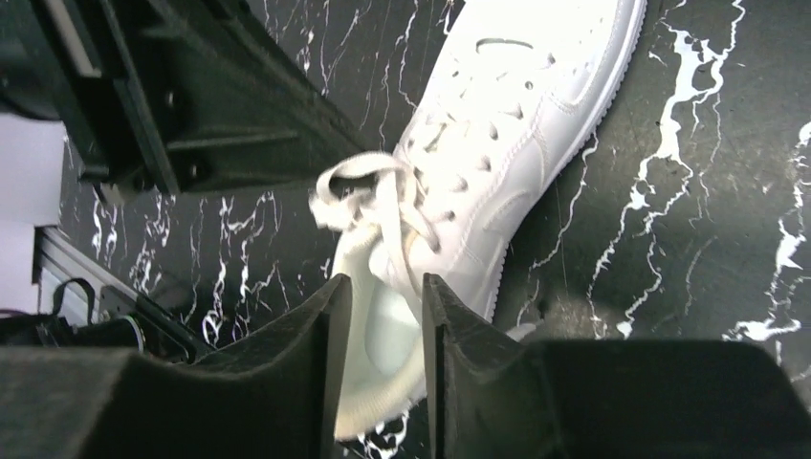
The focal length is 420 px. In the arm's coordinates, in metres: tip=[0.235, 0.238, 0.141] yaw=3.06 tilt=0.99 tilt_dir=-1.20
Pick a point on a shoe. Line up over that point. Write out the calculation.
Shoe: pixel (533, 59)
Going straight down, the gripper lands at: (420, 275)
Gap right in the image ≈ 0.039 m
Gap up in the image ≈ 0.088 m
Image right, in the arm's axes = (cos(yaw), sin(yaw)) = (cos(3.06), sin(3.06)) = (-0.997, 0.082)
Image up, in the arm's axes = (-sin(yaw), cos(yaw)) = (-0.082, -0.997)
Move = gap right * image right + gap up * image up = 0.039 * (-0.997, 0.082) + 0.088 * (-0.082, -0.997) = (-0.046, -0.085) m
New position = tip + move = (0.235, 0.238) + (-0.046, -0.085) = (0.189, 0.153) m
Length of the move = sqrt((-0.046)^2 + (-0.085)^2) = 0.097 m
Lined up already (within 0.02 m)? 0.097 >= 0.02, so no
